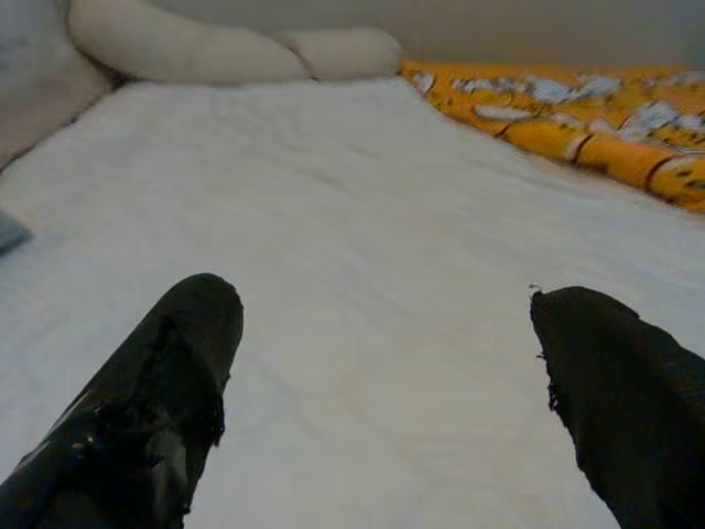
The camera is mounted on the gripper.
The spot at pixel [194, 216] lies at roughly 0.556 m from the camera.
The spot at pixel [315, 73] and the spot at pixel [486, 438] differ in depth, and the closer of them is the spot at pixel [486, 438].
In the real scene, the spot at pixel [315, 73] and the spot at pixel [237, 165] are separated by 0.524 m, point to point.
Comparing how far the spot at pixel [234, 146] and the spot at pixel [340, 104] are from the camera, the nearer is the spot at pixel [234, 146].
